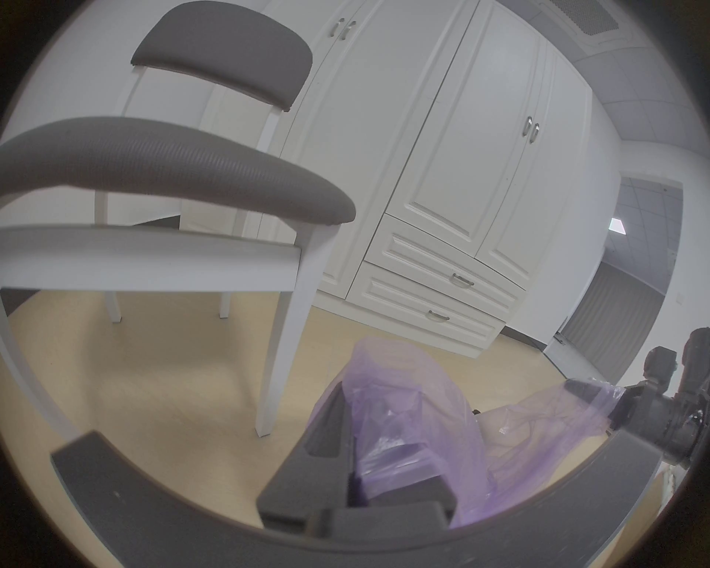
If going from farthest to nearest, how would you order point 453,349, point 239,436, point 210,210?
point 453,349
point 210,210
point 239,436

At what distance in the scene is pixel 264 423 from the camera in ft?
0.88

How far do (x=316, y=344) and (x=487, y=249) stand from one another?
73.8 cm

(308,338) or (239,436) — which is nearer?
(239,436)

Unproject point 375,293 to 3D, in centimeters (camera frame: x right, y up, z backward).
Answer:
(8.1, -3.1, -75.1)

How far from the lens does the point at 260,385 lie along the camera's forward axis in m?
0.40

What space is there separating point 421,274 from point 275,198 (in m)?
0.68

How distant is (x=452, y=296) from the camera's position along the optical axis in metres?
0.74

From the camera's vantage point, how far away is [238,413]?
12.40 inches

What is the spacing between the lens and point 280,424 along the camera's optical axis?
13.34 inches

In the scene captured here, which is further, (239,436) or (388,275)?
(388,275)

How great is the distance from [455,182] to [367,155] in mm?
317

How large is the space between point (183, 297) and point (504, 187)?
1.21 m

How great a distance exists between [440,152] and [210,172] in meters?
0.71

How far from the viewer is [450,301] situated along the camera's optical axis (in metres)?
0.76

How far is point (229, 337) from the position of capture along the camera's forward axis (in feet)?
1.56

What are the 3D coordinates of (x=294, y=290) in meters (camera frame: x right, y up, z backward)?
(-0.053, -0.005, -0.167)

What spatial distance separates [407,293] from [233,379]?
0.65 metres

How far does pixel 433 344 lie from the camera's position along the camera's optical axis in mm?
867

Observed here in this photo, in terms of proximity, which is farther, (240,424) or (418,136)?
(418,136)

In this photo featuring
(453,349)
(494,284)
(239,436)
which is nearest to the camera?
(239,436)

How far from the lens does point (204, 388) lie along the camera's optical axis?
1.050 feet

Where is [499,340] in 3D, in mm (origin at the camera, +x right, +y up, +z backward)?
(1213, -467, -1328)
